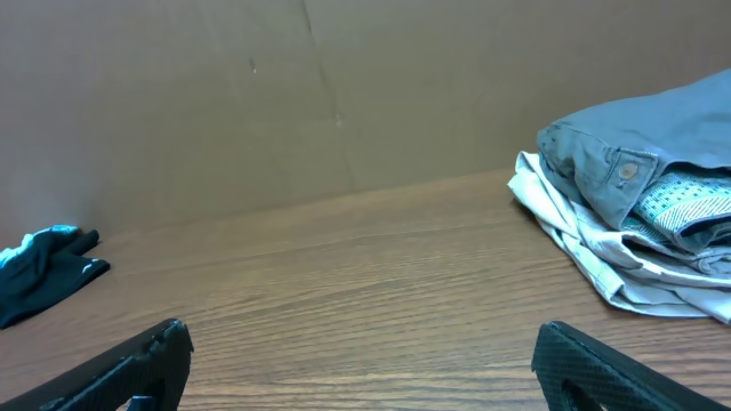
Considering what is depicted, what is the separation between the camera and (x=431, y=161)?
61.0 centimetres

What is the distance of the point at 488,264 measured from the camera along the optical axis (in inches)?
15.65

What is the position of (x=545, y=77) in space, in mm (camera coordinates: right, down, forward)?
(266, -184, 534)

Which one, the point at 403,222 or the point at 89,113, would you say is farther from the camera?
the point at 89,113

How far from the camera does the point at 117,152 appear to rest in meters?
0.644

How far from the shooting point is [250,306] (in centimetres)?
42.8

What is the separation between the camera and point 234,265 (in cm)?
52.0

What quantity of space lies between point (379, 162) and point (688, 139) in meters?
0.392

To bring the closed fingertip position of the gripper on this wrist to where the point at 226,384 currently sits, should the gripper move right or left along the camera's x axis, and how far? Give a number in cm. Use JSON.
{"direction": "left", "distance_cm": 12.2}

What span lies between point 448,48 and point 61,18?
22.38 inches

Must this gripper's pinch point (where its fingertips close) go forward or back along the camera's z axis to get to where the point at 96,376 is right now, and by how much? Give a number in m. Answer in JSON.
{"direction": "back", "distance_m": 0.031}

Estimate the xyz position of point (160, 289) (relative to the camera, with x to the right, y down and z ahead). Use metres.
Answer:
(-0.279, 0.118, 0.509)

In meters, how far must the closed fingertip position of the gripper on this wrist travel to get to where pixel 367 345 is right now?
0.260

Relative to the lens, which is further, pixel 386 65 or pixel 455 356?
pixel 386 65

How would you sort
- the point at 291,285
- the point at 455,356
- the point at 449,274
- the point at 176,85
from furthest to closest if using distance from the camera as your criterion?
the point at 176,85 → the point at 291,285 → the point at 449,274 → the point at 455,356

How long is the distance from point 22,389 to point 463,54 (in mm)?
662

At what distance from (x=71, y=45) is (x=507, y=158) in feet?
2.290

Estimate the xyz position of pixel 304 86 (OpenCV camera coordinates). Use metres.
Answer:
(-0.088, -0.180, 0.566)

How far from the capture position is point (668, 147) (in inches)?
11.86

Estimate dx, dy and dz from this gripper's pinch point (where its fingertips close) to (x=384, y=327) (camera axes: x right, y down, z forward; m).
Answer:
(0.021, 0.082, 0.256)

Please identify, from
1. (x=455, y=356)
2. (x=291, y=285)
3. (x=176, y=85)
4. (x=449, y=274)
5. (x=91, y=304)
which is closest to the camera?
(x=455, y=356)

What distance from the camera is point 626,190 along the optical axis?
30.2 centimetres

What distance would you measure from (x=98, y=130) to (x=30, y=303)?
287 mm

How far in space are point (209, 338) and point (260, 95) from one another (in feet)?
1.190

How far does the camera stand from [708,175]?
0.286m

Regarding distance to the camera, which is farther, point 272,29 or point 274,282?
point 272,29

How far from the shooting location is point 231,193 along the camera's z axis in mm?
669
